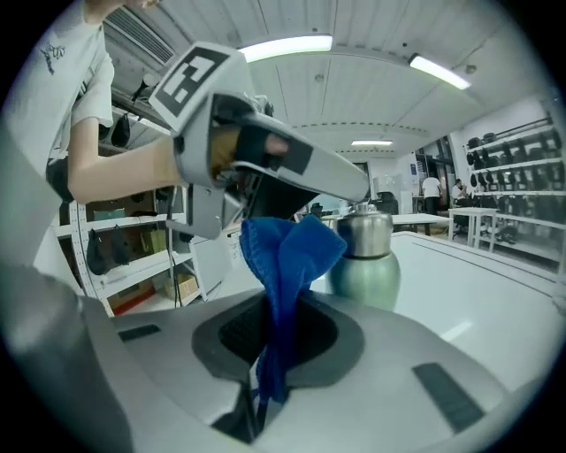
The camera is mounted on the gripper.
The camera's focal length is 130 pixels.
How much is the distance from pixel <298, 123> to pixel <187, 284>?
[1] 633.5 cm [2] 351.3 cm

2

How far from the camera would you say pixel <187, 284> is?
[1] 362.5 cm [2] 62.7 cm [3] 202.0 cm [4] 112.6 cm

4

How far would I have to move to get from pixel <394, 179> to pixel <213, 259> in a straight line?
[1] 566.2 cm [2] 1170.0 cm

1

